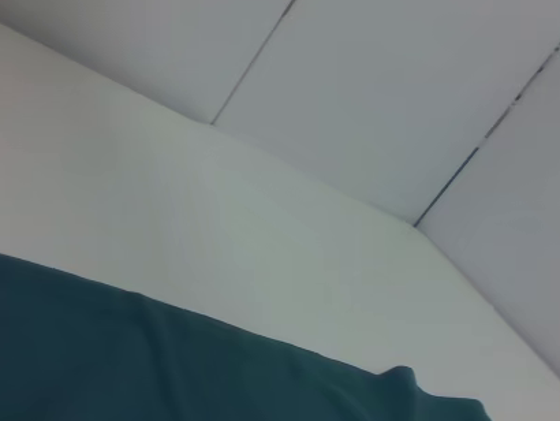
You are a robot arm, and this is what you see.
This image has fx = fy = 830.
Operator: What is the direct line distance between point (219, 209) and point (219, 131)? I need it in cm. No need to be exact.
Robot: ~26 cm.
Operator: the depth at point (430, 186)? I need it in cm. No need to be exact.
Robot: ~117 cm.
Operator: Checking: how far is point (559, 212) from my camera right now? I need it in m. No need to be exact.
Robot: ~1.05 m.
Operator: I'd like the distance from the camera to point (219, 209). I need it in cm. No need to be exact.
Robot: ~74 cm.
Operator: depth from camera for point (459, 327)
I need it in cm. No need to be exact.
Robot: ~90 cm.
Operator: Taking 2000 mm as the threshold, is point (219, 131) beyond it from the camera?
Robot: No.
